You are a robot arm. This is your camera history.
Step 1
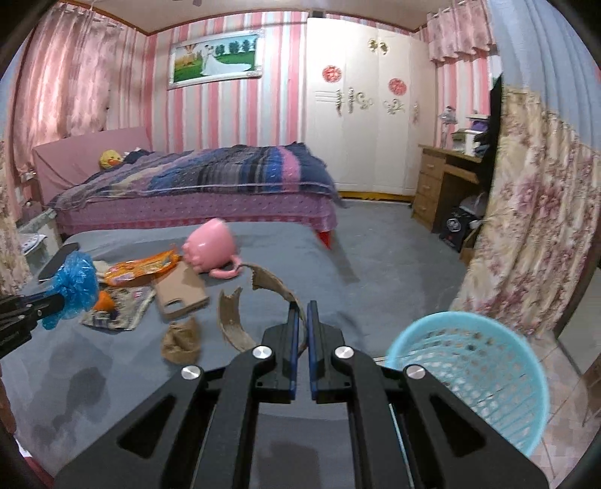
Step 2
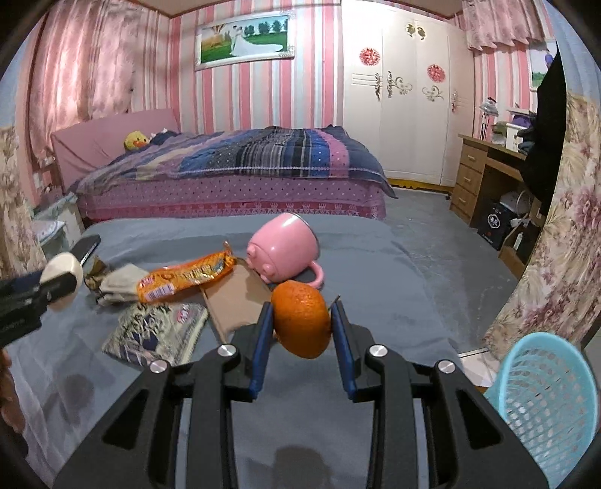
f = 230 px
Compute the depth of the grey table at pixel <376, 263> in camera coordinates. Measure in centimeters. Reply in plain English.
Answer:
It's about 32.1 cm away.
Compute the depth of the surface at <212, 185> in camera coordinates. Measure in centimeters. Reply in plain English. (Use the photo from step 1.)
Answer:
I'd estimate 106.2 cm.
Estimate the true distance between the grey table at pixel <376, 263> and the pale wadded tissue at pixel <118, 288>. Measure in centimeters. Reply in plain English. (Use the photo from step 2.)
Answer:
I'd say 36.8 cm.
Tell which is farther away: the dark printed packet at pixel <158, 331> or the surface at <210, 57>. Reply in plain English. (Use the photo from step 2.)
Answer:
My answer is the surface at <210, 57>.
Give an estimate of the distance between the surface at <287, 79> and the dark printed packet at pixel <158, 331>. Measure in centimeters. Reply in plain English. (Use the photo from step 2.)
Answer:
301.1 cm or so.
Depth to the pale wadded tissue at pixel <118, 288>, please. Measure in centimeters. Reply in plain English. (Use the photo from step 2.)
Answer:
Roughly 24.1 cm.
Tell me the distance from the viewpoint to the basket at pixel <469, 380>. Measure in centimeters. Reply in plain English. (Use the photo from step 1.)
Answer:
Roughly 26.3 cm from the viewpoint.
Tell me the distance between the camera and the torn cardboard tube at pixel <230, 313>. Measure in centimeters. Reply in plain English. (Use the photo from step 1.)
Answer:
Its depth is about 14.6 cm.
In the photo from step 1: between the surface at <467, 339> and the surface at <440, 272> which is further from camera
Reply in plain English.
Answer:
The surface at <440, 272> is further away.
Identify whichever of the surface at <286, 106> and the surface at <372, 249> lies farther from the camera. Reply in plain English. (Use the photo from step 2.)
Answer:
The surface at <286, 106> is further.
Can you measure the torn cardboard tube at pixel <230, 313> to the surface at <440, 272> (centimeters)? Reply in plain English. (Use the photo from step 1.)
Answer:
Looks like 147.1 cm.
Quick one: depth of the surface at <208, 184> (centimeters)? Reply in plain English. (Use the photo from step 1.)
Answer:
It's roughly 106.8 cm from the lens.
